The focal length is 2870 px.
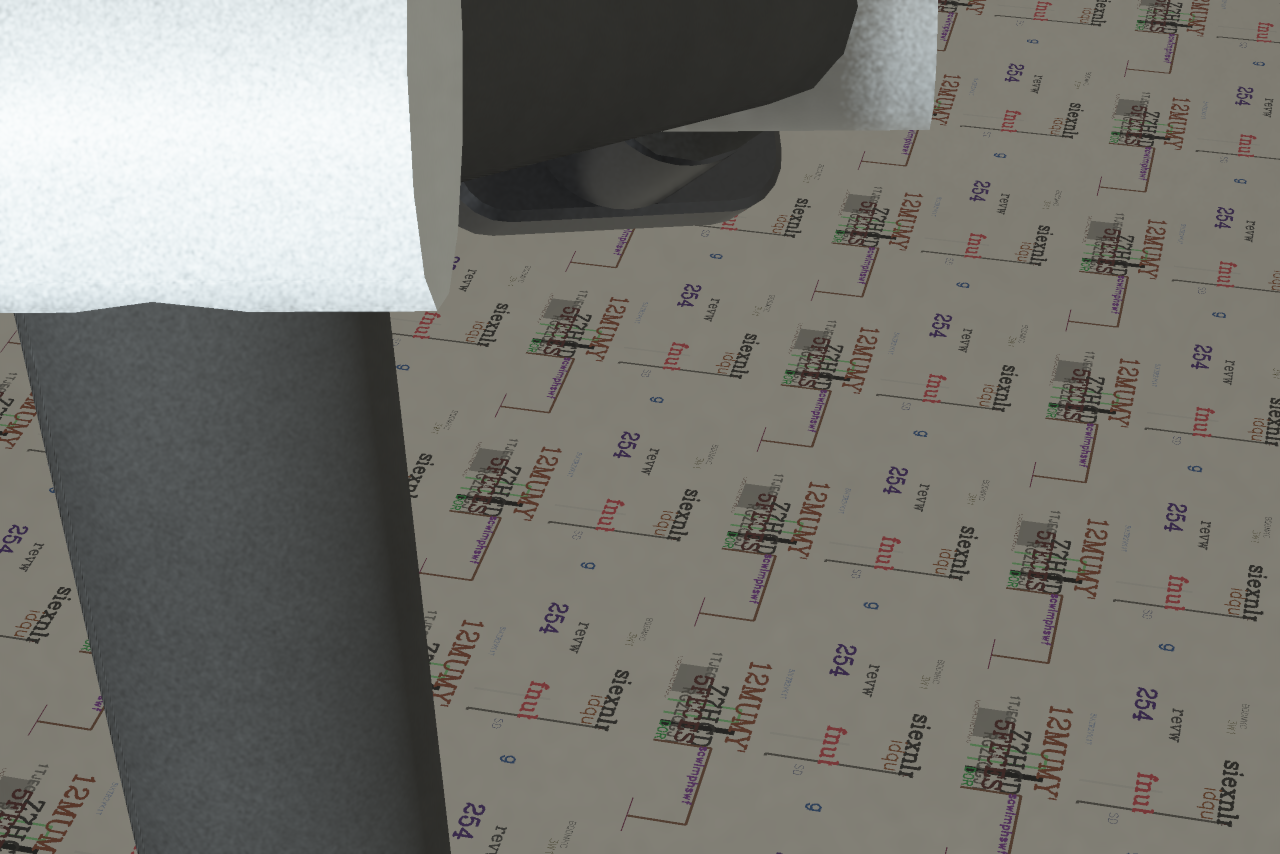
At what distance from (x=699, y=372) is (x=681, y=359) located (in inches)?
1.03

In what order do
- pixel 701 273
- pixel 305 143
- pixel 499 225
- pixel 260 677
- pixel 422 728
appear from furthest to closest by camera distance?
pixel 701 273 → pixel 499 225 → pixel 422 728 → pixel 260 677 → pixel 305 143

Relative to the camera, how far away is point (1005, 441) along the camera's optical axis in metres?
2.493

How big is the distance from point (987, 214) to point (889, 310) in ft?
0.633

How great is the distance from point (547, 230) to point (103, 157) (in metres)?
0.485

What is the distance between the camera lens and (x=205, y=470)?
400 millimetres

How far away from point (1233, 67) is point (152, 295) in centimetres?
273.7

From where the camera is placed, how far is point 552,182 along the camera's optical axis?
0.821 metres

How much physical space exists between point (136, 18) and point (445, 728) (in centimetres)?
189.1

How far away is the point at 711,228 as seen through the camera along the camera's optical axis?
2.778 meters

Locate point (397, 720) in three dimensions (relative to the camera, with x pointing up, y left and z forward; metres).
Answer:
(-0.046, 0.038, 0.454)

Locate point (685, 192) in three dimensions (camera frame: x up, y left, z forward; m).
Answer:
(0.068, -0.013, 0.833)

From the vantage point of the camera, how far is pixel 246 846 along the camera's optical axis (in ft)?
1.491

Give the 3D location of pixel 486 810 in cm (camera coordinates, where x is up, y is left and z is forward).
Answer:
(-28.7, 11.5, 214.4)

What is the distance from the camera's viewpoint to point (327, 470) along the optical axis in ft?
1.343

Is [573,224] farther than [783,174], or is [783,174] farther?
[783,174]

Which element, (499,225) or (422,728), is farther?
(499,225)

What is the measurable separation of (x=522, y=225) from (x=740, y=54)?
25.1cm

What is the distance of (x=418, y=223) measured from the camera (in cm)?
36.0

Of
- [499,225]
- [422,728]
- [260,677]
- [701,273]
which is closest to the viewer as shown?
[260,677]

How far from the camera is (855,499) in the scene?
7.984ft

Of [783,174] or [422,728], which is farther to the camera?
[783,174]

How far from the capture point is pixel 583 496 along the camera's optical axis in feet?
8.026
